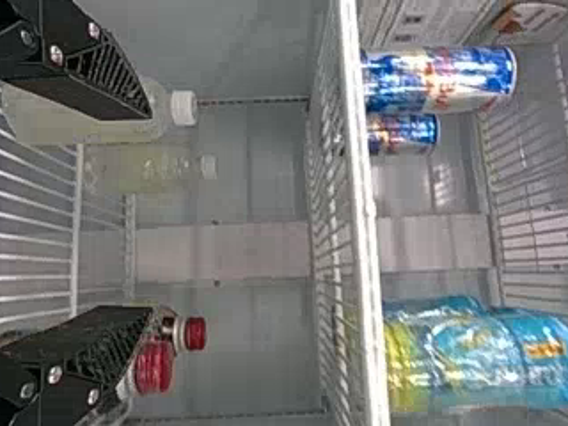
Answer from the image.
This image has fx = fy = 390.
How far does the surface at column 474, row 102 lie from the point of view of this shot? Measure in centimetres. 31.5
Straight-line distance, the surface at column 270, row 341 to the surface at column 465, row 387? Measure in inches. 13.7
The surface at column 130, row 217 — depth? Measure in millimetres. 585
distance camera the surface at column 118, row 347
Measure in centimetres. 14.7
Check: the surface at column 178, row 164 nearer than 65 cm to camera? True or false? True.
